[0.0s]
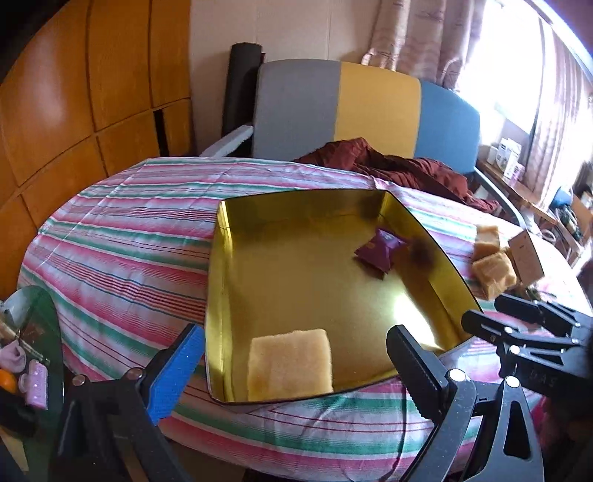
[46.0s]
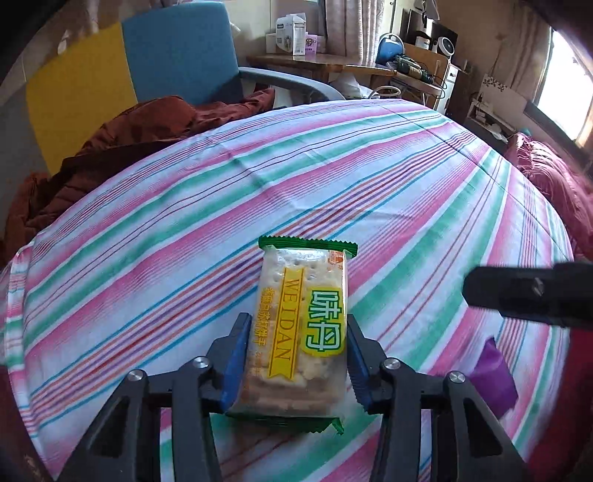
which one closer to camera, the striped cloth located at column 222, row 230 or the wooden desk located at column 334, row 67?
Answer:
The striped cloth.
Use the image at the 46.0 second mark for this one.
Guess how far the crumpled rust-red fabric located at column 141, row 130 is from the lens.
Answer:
~26.8 cm.
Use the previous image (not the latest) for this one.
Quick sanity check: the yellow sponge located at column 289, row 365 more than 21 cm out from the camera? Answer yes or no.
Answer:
No.
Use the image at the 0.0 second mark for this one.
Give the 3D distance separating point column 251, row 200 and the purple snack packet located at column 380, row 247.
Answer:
~19.5 cm.
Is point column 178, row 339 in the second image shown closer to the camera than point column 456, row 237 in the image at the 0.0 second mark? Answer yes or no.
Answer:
Yes.
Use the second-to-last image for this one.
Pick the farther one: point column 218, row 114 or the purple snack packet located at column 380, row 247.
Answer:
Point column 218, row 114.
